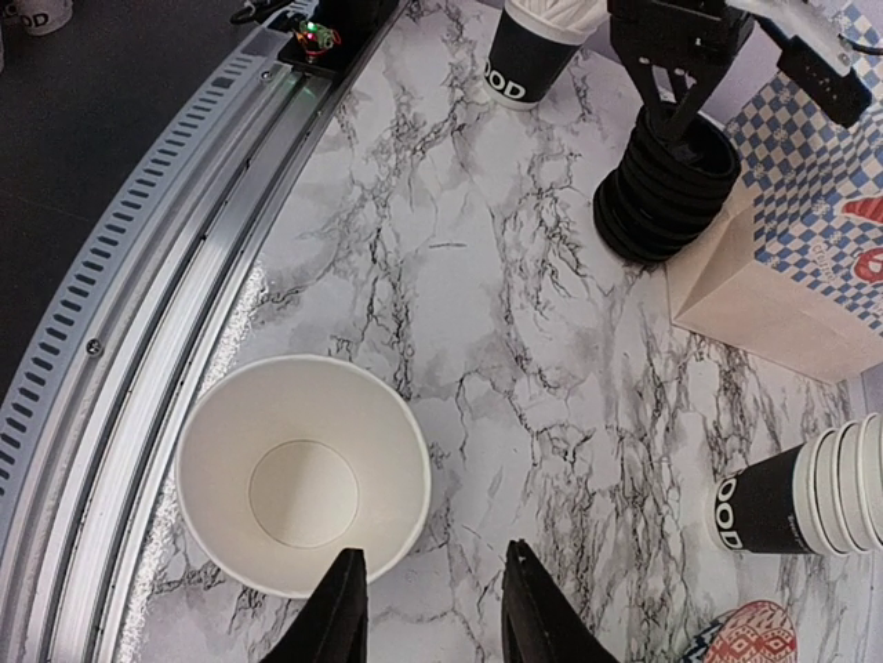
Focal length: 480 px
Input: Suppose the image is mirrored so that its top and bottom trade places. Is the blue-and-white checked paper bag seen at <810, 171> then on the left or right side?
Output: Right.
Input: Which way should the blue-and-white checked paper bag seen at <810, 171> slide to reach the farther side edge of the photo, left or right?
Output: Left.
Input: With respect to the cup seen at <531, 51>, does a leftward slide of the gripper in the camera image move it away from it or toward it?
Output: Away from it.
